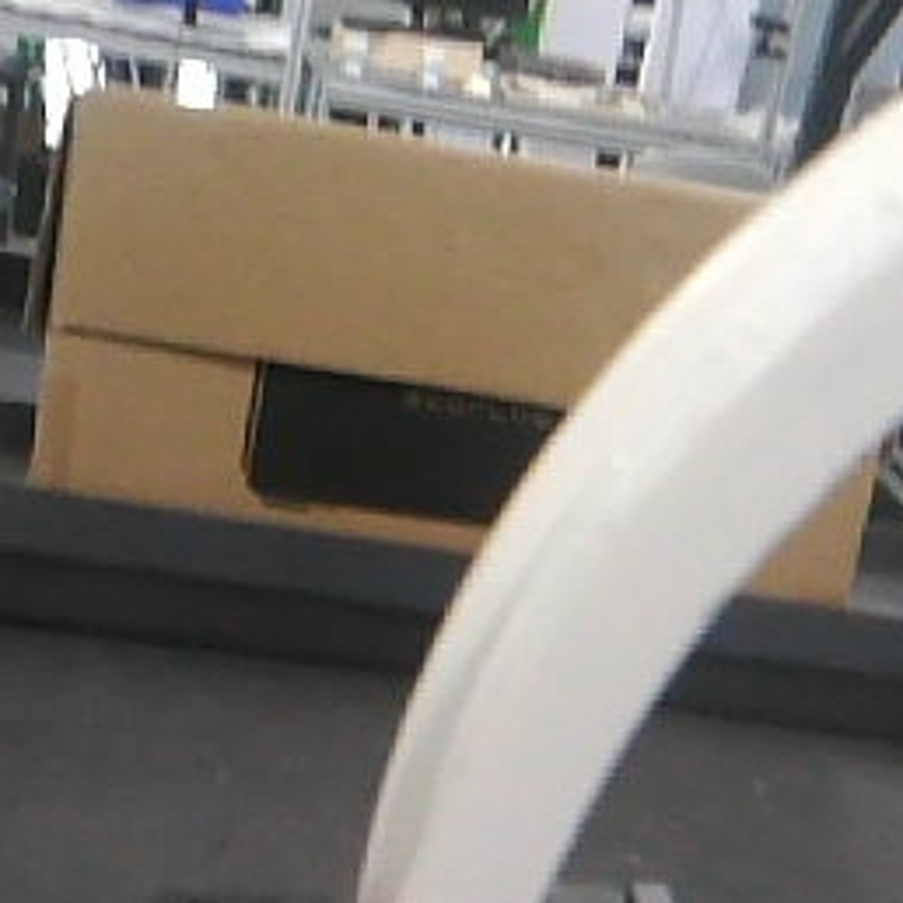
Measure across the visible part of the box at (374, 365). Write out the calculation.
Real size ~ 21.0 cm
Opposite edges: (349, 530), (410, 140)
Size in the image = sqrt((410 - 349)**2 + (530 - 140)**2) = 395 px
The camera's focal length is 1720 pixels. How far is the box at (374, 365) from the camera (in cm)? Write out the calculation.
Depth = focal length * real size / size in the image = 1720 * 21.0 / 395 = 91.4 cm
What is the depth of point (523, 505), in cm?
9.3
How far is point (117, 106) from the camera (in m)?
0.867
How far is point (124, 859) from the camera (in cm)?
73.4
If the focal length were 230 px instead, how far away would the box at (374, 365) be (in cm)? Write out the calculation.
Depth = focal length * real size / size in the image = 230 * 21.0 / 395 = 12.2 cm
